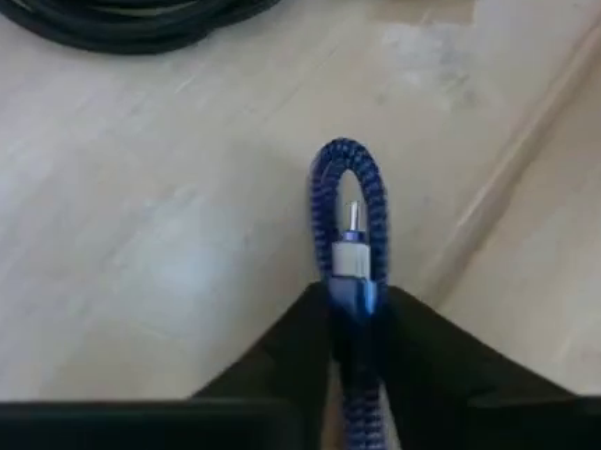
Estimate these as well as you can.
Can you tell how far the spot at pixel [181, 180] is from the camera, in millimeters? ~101 millimeters.
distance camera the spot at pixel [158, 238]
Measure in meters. ~0.099 meters.
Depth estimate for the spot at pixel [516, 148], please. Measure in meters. ~0.106 meters.
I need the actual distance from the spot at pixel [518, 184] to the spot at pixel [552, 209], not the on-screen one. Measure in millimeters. ~10 millimeters.
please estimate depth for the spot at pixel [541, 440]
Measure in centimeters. ~4.3 centimeters.
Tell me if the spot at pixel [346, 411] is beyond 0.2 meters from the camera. No.
